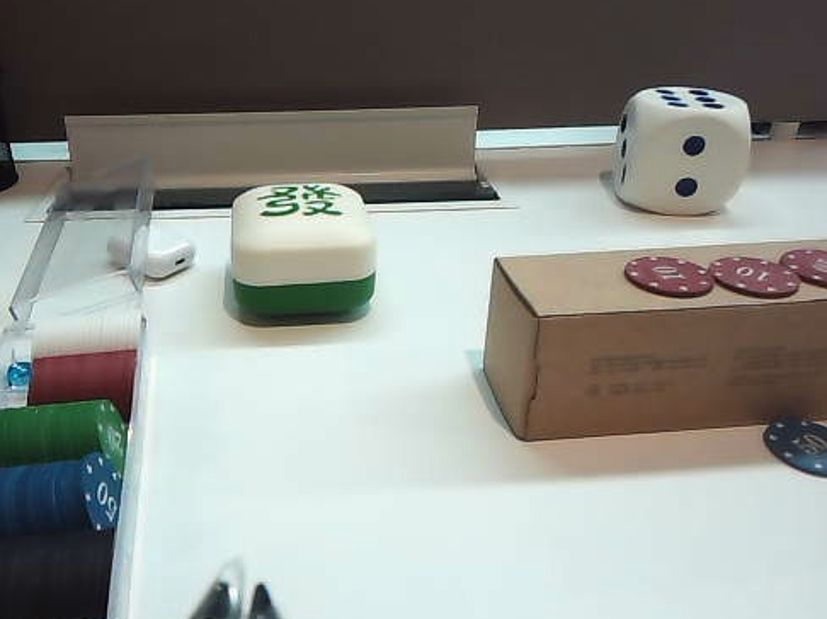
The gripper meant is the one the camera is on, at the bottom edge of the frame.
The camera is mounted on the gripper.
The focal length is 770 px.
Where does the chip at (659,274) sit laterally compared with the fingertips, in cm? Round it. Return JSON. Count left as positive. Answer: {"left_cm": -17}
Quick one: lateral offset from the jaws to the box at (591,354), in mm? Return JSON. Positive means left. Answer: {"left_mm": -133}
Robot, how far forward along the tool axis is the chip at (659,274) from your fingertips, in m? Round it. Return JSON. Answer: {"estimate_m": 0.27}
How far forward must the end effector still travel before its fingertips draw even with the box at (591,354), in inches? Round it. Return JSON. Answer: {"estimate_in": 9}
